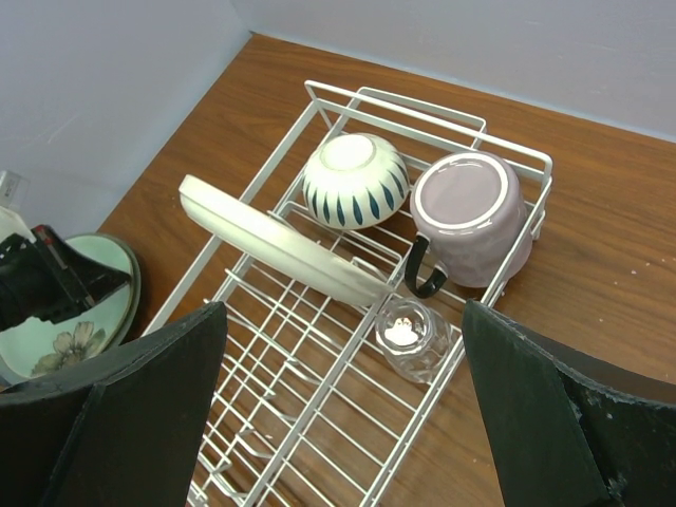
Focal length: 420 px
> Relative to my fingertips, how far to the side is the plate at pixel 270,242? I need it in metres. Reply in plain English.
The sideways correction needed to align the end effector with the plate at pixel 270,242 is 0.045m to the left.
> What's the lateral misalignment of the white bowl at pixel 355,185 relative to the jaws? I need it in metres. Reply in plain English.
The TCP must translate sideways to align with the white bowl at pixel 355,185, by 0.009m to the right.
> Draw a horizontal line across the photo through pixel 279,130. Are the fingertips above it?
No.
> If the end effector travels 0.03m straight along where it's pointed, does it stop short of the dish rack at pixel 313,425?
Yes
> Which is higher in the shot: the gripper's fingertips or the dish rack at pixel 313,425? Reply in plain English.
The gripper's fingertips are higher in the shot.
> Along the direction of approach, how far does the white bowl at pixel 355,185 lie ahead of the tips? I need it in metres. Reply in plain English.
Counting only the direction the gripper points, the white bowl at pixel 355,185 is ahead of the jaw tips by 0.225m.
